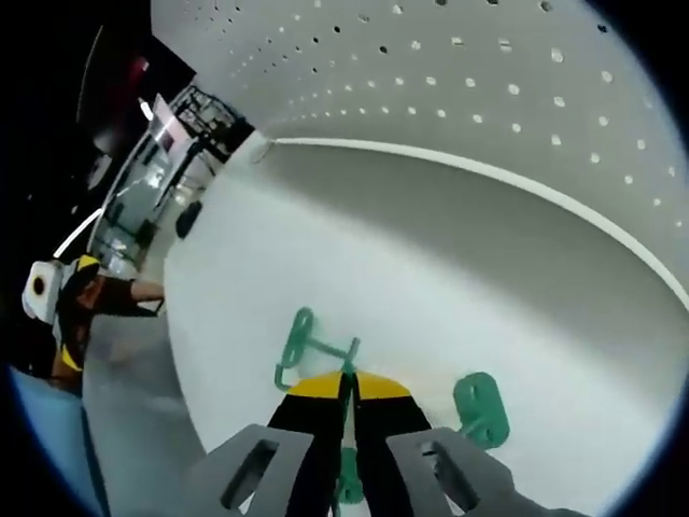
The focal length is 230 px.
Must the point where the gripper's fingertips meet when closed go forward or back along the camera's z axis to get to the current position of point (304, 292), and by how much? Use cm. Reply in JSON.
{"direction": "forward", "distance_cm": 4.9}

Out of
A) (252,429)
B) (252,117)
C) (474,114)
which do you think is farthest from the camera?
(252,117)

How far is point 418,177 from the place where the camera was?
16.8cm

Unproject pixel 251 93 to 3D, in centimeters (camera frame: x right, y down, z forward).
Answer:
(-13.3, -23.9, 22.4)

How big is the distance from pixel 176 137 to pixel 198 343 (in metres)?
0.772

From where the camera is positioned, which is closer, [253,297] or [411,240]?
[411,240]

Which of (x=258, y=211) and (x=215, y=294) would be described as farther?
(x=258, y=211)

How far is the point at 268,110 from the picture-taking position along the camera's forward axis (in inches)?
9.95

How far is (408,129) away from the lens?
6.09 inches

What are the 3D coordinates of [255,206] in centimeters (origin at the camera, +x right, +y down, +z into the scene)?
(-12.5, -8.2, 28.4)

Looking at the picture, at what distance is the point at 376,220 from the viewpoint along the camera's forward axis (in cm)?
17.1

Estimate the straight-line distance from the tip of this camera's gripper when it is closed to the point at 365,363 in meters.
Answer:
0.004

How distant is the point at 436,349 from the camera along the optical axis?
0.113 m

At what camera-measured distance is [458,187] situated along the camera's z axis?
0.480 feet

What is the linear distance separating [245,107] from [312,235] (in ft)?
0.916

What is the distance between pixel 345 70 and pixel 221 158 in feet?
2.810

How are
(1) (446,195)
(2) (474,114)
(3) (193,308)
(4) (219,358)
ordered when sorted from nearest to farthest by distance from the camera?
(2) (474,114), (1) (446,195), (4) (219,358), (3) (193,308)

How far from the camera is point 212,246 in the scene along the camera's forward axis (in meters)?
0.312

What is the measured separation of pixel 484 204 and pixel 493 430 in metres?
0.137

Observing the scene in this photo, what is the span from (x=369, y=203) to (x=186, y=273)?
0.354 metres

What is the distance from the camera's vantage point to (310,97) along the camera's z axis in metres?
0.182

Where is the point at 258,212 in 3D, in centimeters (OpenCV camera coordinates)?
(-11.4, -7.0, 27.1)

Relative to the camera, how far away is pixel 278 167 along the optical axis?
0.992ft

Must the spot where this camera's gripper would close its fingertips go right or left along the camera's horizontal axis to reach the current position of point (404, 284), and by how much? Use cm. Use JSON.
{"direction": "right", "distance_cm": 2.4}

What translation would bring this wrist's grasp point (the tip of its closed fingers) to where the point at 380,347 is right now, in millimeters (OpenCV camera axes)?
(8, -7, 2)

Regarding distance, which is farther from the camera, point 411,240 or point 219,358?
point 219,358
